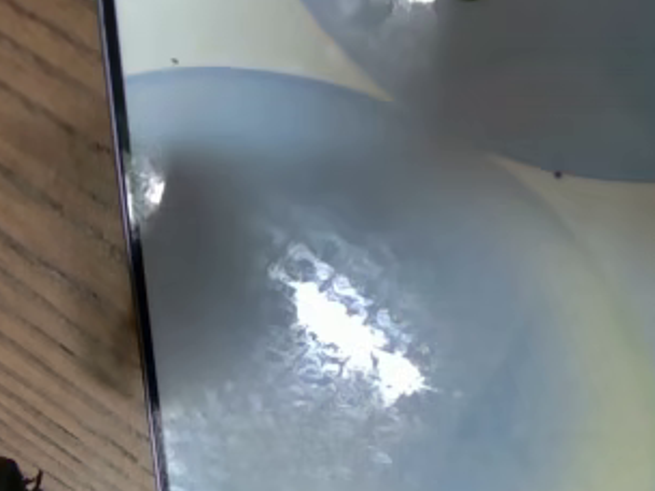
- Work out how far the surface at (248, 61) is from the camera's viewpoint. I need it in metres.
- From where the picture was taken, the surface at (248, 61) is about 0.08 m away.
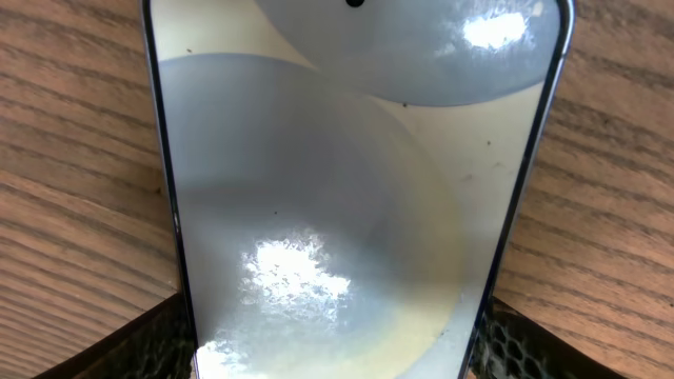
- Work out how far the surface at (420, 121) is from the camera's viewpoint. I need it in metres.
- From where the picture was taken, the surface at (420, 121) is about 0.07 m away.
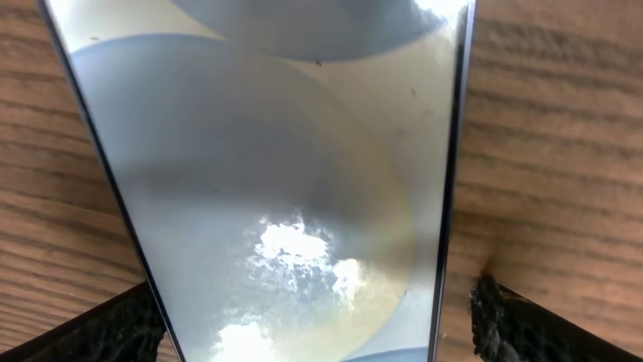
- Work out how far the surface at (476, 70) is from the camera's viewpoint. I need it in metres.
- From where the picture was taken, the surface at (476, 70) is about 0.07 m away.
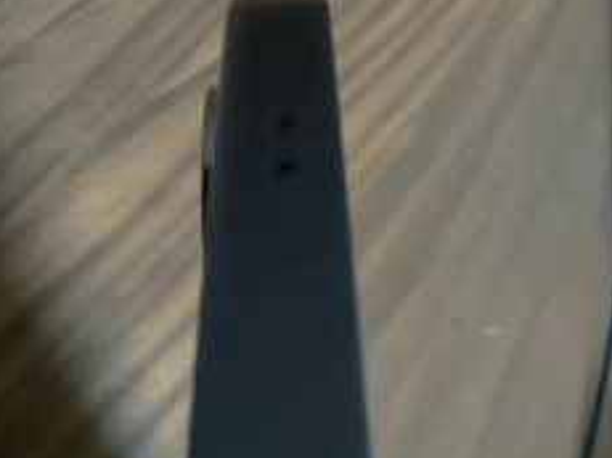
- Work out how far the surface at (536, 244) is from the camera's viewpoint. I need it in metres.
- From where the picture was taken, the surface at (536, 244) is about 0.29 m away.
